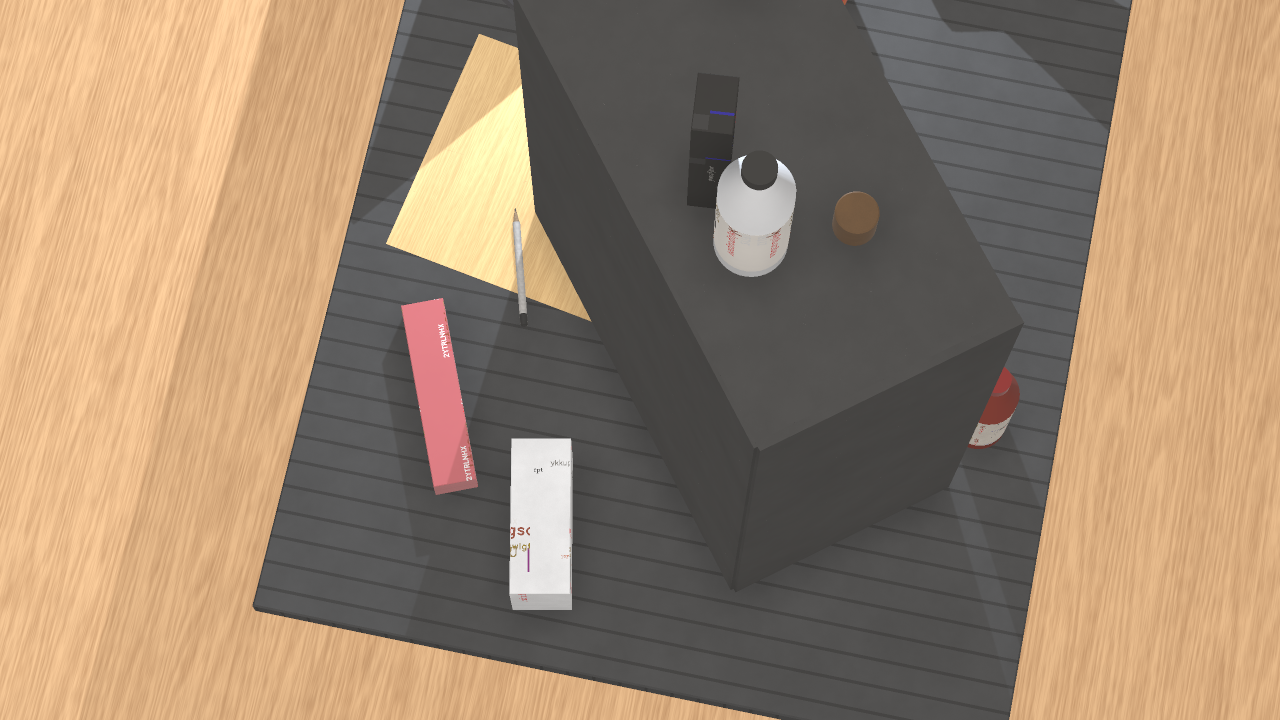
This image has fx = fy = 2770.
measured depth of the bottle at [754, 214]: 2.29 m
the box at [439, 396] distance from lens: 2.98 m
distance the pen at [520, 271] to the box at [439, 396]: 0.18 m
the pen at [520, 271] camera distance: 3.05 m
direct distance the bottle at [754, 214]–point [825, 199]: 0.17 m
